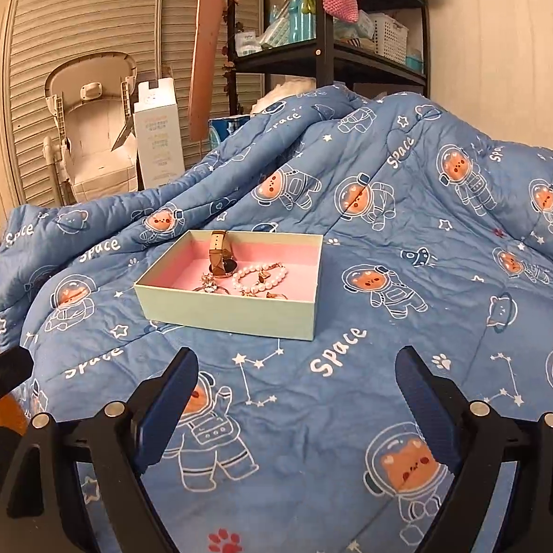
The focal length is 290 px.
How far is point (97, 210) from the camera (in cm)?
38.2
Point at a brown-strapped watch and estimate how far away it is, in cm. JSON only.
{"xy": [224, 265], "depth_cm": 38.4}
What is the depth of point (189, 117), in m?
0.750
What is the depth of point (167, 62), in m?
1.192
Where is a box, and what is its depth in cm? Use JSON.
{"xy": [156, 110], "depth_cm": 56.8}
